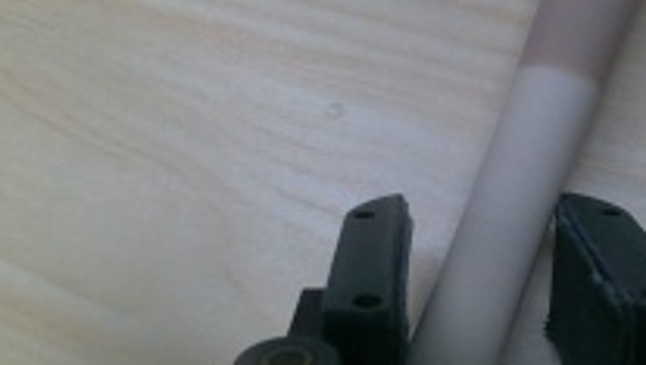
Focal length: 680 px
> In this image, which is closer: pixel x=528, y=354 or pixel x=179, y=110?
pixel x=528, y=354
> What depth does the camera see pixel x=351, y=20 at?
roughly 5.4 inches
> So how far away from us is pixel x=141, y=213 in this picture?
roughly 5.3 inches
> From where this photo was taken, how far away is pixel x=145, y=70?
roughly 5.8 inches
